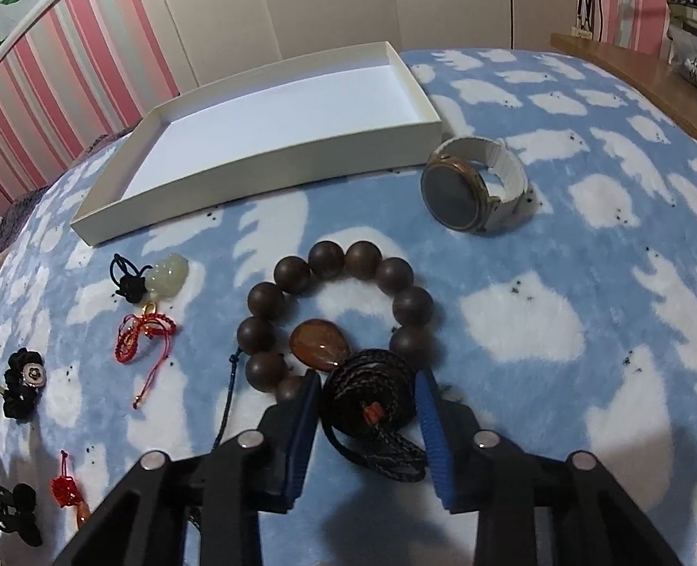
the white empty box at 279,150 distance from lens (mm): 202
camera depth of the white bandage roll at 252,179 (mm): Can't see any white bandage roll
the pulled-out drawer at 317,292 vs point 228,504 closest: Pulled-out drawer not visible
